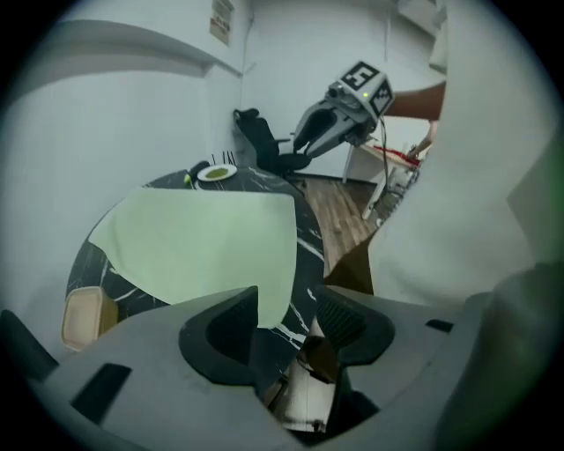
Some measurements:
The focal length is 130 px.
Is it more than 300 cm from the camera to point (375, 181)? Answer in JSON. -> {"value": false}
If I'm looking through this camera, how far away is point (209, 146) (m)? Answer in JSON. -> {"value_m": 1.124}
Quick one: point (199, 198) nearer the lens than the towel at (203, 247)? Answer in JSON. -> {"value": false}
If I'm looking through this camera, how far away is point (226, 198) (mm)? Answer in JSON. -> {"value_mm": 361}
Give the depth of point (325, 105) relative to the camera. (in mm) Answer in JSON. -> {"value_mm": 187}
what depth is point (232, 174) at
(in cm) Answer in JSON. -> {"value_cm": 48.0}
